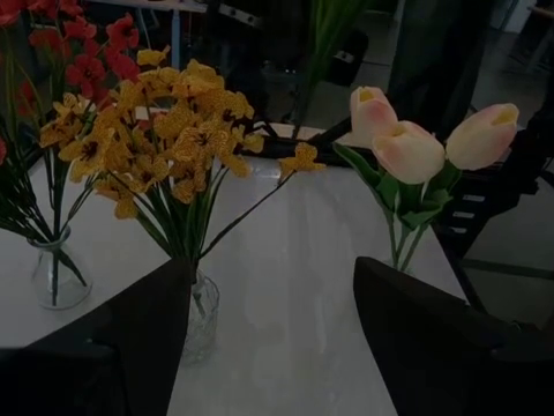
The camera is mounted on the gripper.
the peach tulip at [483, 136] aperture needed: 3 cm
